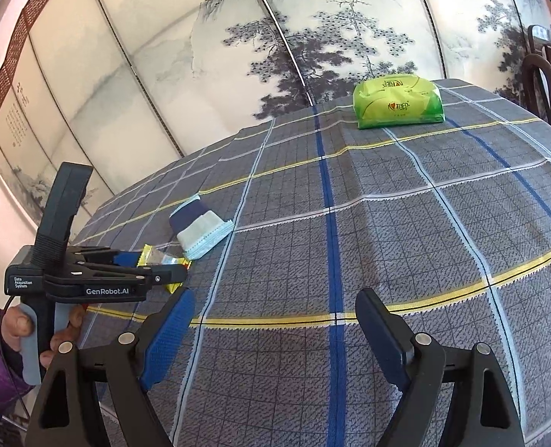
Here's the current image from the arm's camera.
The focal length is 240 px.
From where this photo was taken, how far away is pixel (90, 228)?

The z-distance from the camera to pixel (90, 228) is 23.8 inches.

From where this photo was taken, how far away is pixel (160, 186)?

The z-distance from the camera to pixel (160, 186) is 20.3 inches.

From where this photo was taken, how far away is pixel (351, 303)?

The z-distance from the camera to pixel (351, 303) is 5.5 inches.

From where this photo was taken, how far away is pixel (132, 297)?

The z-distance from the camera to pixel (132, 297) is 5.8 inches.

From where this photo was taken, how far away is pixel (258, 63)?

The z-distance from the camera to pixel (258, 63) is 22.3 inches.

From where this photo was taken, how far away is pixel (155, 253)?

The z-distance from the camera to pixel (155, 253) is 9.3 inches.

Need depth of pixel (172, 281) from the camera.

Pixel (172, 281) appears at a camera distance of 8.0 inches.

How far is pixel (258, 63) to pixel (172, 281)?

Measured in 3D, the distance from pixel (258, 63) to pixel (172, 281) is 24.9 inches.

